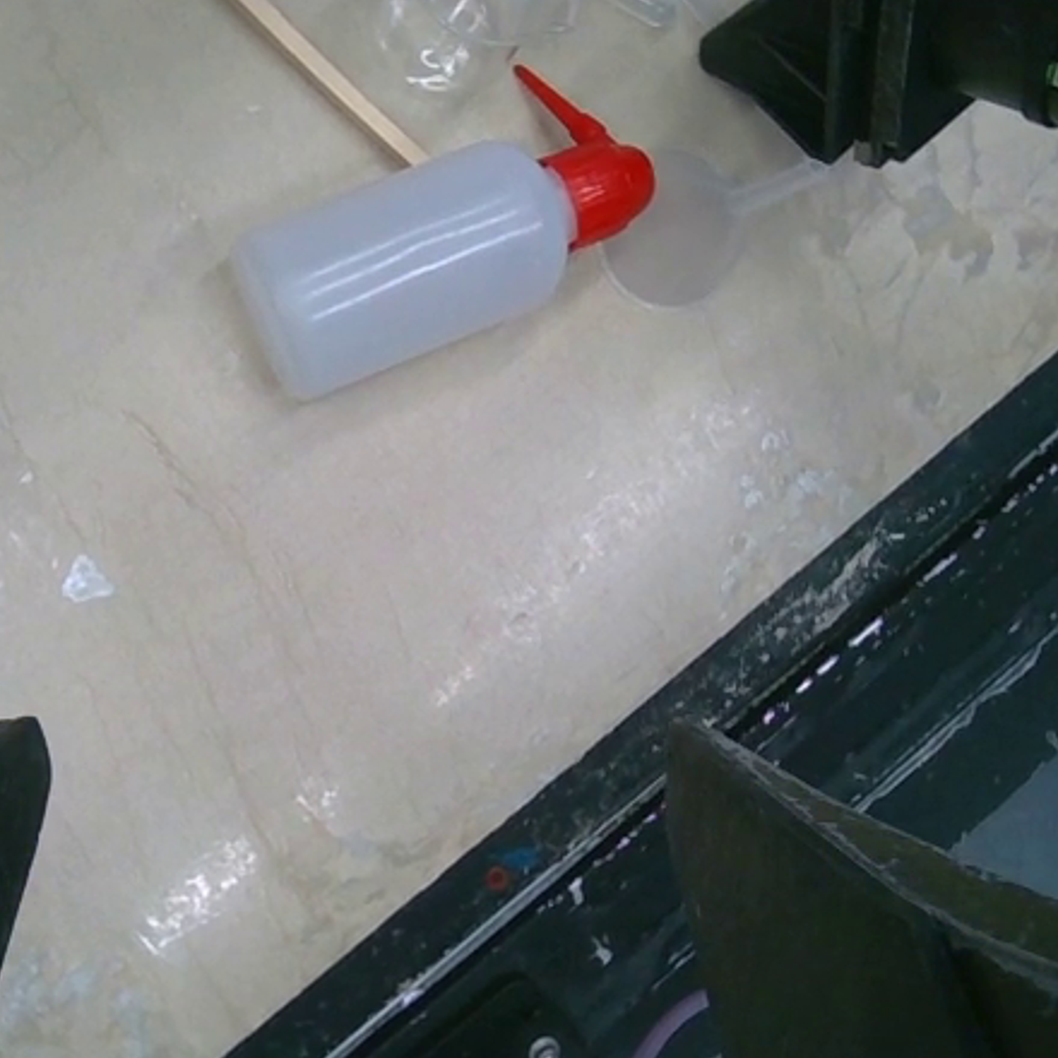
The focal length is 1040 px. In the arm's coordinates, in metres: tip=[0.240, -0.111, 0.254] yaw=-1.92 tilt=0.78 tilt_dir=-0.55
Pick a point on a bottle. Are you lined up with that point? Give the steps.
Bottle: at (421, 258)
Where the gripper would land if lowered vertically: (246, 582)
Offset right in the picture ~ 0.053 m
Offset up in the picture ~ 0.110 m
Picture right, in the arm's axes = (cos(yaw), sin(yaw)) = (cos(-1.92), sin(-1.92)) = (-0.342, -0.940)
Picture up, in the arm's axes = (-sin(yaw), cos(yaw)) = (0.940, -0.342)
Move = offset right * picture right + offset up * picture up = 0.053 * (-0.342, -0.940) + 0.110 * (0.940, -0.342) = (0.085, -0.087) m
Goal = tip + move = (0.240, -0.111) + (0.085, -0.087) = (0.325, -0.198) m
Distance to move = sqrt(0.085**2 + (-0.087)**2) = 0.122 m
Lined up (within 0.02 m)? 0.122 >= 0.02, so no
